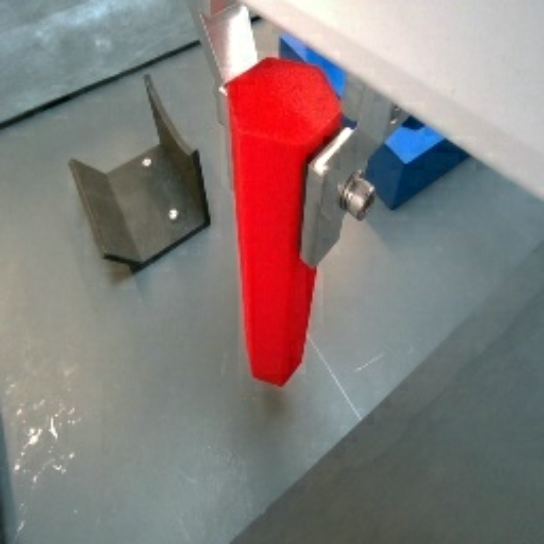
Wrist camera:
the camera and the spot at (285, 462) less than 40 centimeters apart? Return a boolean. true
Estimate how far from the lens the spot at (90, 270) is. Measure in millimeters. roughly 333 millimeters
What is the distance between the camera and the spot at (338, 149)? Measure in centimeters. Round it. roughly 10 centimeters
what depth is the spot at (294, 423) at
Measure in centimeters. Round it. roughly 26 centimeters
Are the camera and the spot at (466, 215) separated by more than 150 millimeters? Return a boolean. true
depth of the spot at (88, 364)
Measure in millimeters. roughly 288 millimeters
